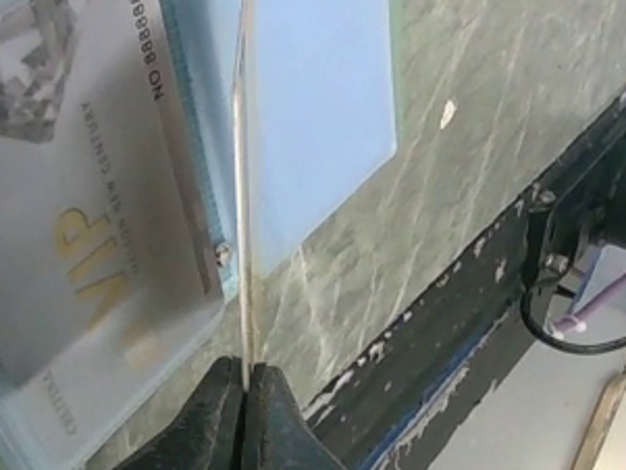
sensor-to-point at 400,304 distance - 307 mm.
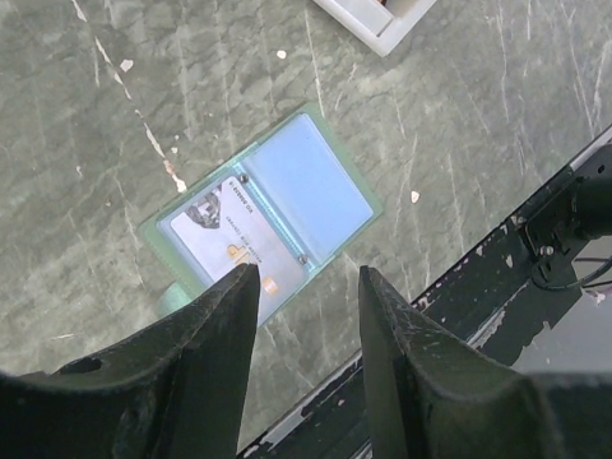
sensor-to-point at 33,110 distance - 290 mm.
